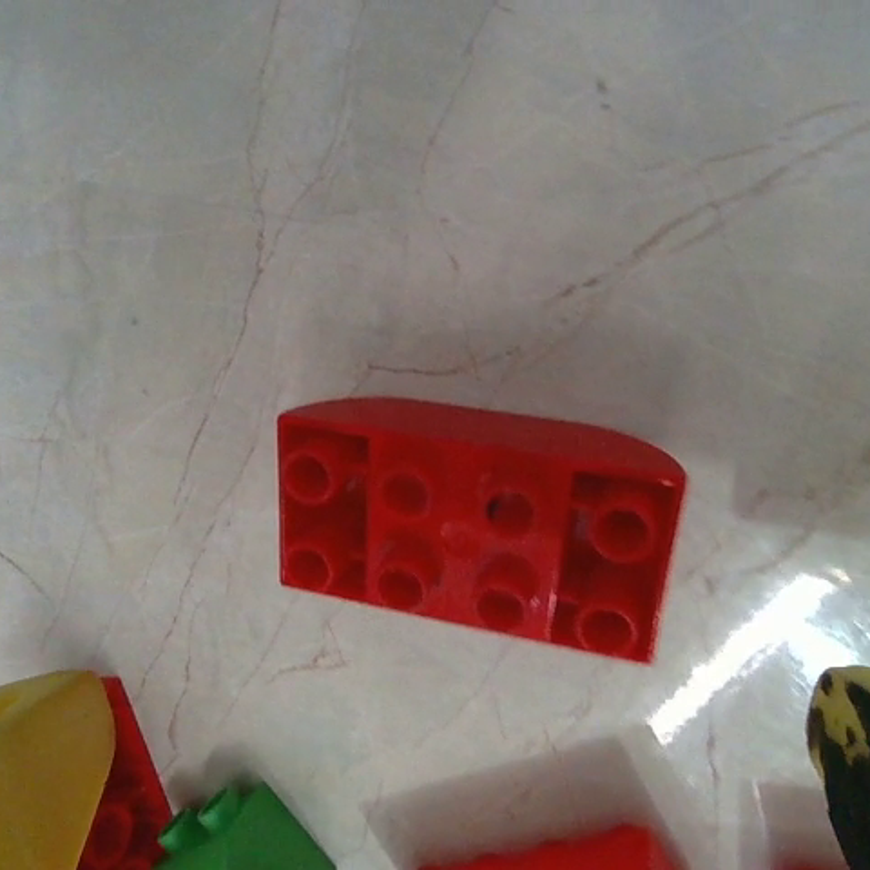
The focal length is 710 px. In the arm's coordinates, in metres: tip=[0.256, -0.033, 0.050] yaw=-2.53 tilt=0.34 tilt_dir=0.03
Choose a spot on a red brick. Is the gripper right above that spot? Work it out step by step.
Red brick: at (477, 524)
Where the gripper would land: (494, 624)
Gap right in the image ≈ -0.002 m
Gap up in the image ≈ 0.018 m
Image right, in the arm's axes = (cos(yaw), sin(yaw)) = (cos(-2.53), sin(-2.53)) = (-0.819, -0.574)
Image up, in the arm's axes = (-sin(yaw), cos(yaw)) = (0.574, -0.819)
Move = gap right × image right + gap up × image up = -0.002 × (-0.819, -0.574) + 0.018 × (0.574, -0.819) = (0.012, -0.014) m
Target = tip + move = (0.256, -0.033) + (0.012, -0.014) = (0.268, -0.047) m
Distance to move = √(0.012² + (-0.014)²) = 0.018 m
Lined up (within 0.02 m)? 0.018 < 0.02, so yes
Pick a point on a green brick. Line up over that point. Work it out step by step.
Green brick: at (238, 832)
Where the gripper would land: (494, 624)
Gap right in the image ≈ -0.061 m
Gap up in the image ≈ -0.070 m
Image right, in the arm's axes = (cos(yaw), sin(yaw)) = (cos(-2.53), sin(-2.53)) = (-0.819, -0.574)
Image up, in the arm's axes = (-sin(yaw), cos(yaw)) = (0.574, -0.819)
Move = gap right × image right + gap up × image up = -0.061 × (-0.819, -0.574) + (-0.070) × (0.574, -0.819) = (0.010, 0.092) m
Target = tip + move = (0.256, -0.033) + (0.010, 0.092) = (0.266, 0.059) m
Distance to move = √(0.010² + 0.092²) = 0.093 m
Lined up to begin with (within 0.02 m)? 0.093 ≥ 0.02, so no
